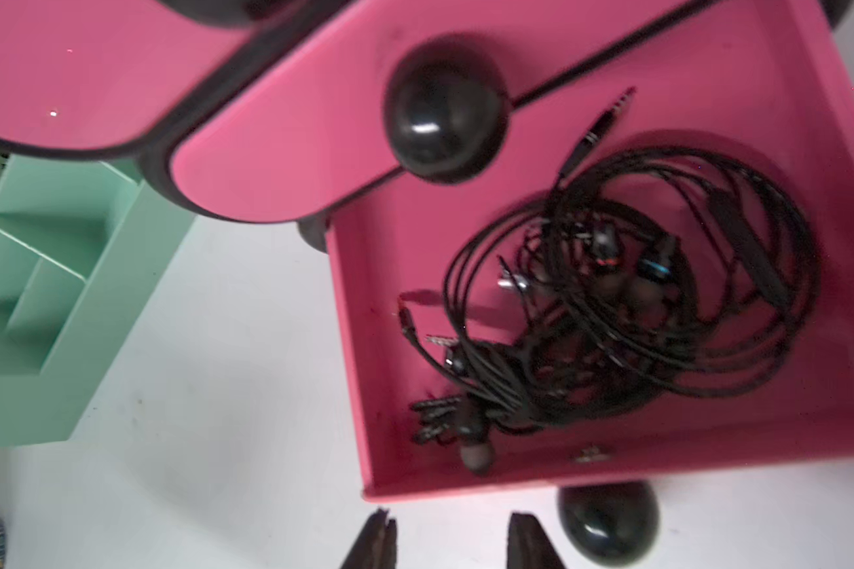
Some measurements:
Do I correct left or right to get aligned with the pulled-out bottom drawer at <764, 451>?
right

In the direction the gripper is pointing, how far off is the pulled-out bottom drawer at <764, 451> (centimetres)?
1.9 centimetres

